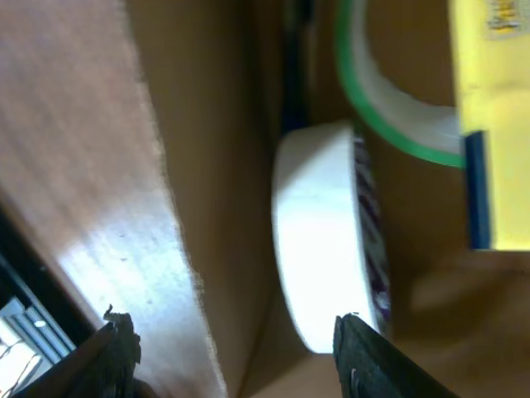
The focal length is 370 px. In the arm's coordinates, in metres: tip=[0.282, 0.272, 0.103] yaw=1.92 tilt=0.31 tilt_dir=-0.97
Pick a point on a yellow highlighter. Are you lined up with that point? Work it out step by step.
Yellow highlighter: at (506, 28)
Going straight down, the gripper lands at: (303, 165)
Error right in the picture ≈ 0.059 m
Error up in the picture ≈ 0.068 m
Picture right, in the arm's axes = (cos(yaw), sin(yaw)) = (cos(1.92), sin(1.92)) = (-0.342, 0.940)
Picture up, in the arm's axes = (-sin(yaw), cos(yaw)) = (-0.940, -0.342)
Move = error right × picture right + error up × picture up = 0.059 × (-0.342, 0.940) + 0.068 × (-0.940, -0.342) = (-0.084, 0.032) m
New position = tip + move = (0.282, 0.272) + (-0.084, 0.032) = (0.198, 0.304) m
Length of the move = √((-0.084)² + 0.032²) = 0.090 m
Lined up (within 0.02 m)? 0.090 ≥ 0.02, so no
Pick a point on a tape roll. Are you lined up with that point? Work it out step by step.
Tape roll: at (416, 124)
Going straight down, the gripper lands at: (303, 165)
Error right in the picture ≈ 0.042 m
Error up in the picture ≈ 0.037 m
Picture right, in the arm's axes = (cos(yaw), sin(yaw)) = (cos(1.92), sin(1.92)) = (-0.342, 0.940)
Picture up, in the arm's axes = (-sin(yaw), cos(yaw)) = (-0.940, -0.342)
Move = error right × picture right + error up × picture up = 0.042 × (-0.342, 0.940) + 0.037 × (-0.940, -0.342) = (-0.049, 0.027) m
New position = tip + move = (0.282, 0.272) + (-0.049, 0.027) = (0.233, 0.299) m
Length of the move = √((-0.049)² + 0.027²) = 0.056 m
Lined up (within 0.02 m)? 0.056 ≥ 0.02, so no
